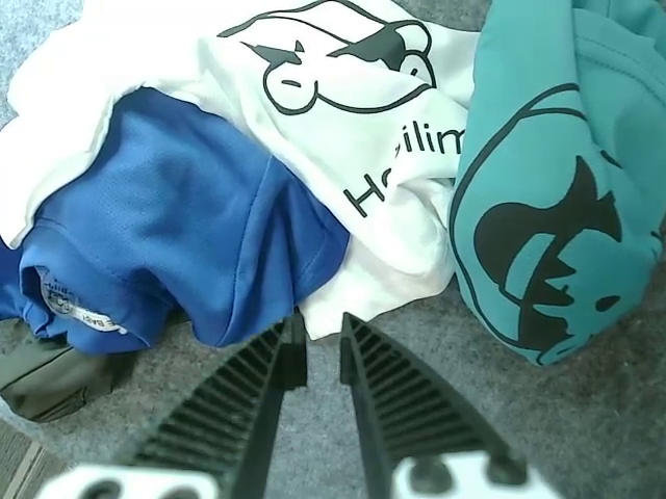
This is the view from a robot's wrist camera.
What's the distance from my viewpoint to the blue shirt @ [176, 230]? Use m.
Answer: 0.211
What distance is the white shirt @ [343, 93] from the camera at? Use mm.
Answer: 234
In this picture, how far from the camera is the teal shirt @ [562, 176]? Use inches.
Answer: 6.8
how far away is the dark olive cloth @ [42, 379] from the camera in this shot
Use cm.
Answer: 25.3
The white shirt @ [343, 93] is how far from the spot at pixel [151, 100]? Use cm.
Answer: 9.0
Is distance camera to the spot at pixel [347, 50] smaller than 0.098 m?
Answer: No.
